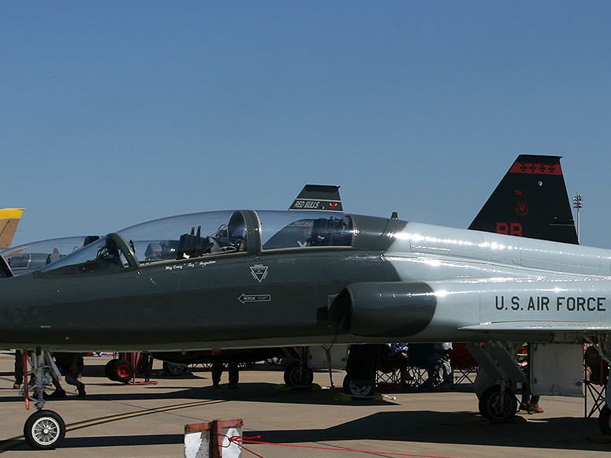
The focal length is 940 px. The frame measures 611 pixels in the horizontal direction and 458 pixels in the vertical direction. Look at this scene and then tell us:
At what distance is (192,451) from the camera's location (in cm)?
500

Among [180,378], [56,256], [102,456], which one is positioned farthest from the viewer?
[180,378]

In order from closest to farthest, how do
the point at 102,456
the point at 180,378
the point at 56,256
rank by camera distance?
the point at 102,456 → the point at 56,256 → the point at 180,378

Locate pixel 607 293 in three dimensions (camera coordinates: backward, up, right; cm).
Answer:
(-1149, -81, 377)

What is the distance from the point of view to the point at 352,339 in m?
11.6

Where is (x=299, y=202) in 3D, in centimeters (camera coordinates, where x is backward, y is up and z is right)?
(-2618, 70, -15)

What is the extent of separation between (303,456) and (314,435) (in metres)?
1.95

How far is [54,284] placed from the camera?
10.5 metres

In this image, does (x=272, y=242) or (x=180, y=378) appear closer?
(x=272, y=242)

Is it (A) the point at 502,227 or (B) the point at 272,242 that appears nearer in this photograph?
(B) the point at 272,242

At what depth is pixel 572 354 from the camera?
12126mm

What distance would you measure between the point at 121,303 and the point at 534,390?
549 cm

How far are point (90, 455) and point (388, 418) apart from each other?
16.7ft

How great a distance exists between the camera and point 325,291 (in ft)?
36.8

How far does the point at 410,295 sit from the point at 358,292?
61cm

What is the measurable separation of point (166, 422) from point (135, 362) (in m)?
7.93

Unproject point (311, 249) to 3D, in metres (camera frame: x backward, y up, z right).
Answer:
(-11.33, -0.25, 0.07)

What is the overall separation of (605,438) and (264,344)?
14.2 ft

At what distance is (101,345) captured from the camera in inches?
417

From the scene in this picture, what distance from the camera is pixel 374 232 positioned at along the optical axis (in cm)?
1177

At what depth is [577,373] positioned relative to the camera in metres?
12.1

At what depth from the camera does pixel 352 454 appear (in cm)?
1032
